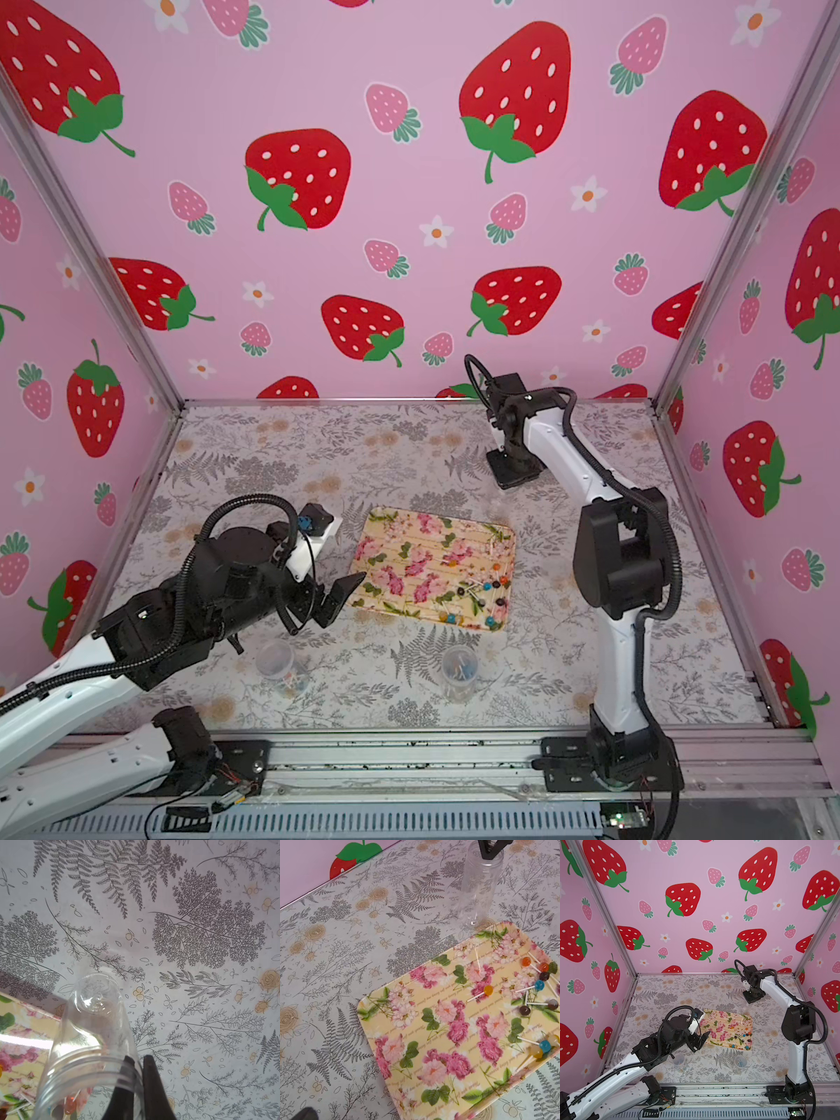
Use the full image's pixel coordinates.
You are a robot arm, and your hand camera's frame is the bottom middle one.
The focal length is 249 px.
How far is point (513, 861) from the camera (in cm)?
54.0
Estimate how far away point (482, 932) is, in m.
0.427
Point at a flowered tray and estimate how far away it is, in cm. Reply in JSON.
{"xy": [394, 1014], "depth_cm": 37.1}
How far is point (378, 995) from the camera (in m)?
0.382
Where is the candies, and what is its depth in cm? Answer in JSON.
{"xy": [539, 985], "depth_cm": 36.6}
